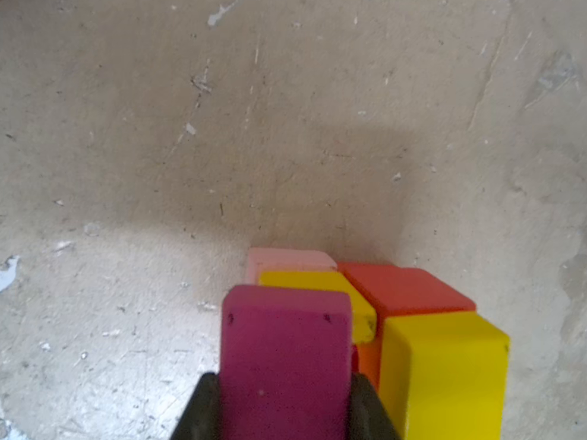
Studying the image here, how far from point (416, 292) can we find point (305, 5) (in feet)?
0.314

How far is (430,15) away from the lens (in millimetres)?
144

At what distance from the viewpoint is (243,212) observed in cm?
14.3

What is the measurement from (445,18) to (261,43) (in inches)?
2.80

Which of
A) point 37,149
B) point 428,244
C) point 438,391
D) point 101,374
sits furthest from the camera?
point 428,244

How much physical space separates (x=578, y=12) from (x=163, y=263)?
0.187m

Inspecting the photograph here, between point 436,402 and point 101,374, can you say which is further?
point 101,374

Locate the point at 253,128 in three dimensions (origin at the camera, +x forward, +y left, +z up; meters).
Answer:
(0.138, 0.014, 0.030)

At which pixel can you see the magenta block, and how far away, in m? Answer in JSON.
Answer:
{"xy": [285, 437], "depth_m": 0.083}

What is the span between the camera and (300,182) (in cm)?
14.6

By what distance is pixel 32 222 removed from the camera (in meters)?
0.128

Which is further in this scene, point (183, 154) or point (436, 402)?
point (183, 154)

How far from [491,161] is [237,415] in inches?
5.27

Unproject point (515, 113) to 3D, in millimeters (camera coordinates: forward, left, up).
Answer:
(161, -89, 41)

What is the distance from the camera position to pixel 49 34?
0.117 m

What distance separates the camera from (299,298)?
8.5 cm

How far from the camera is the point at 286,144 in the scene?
0.142 m

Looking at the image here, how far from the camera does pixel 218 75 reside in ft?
0.430
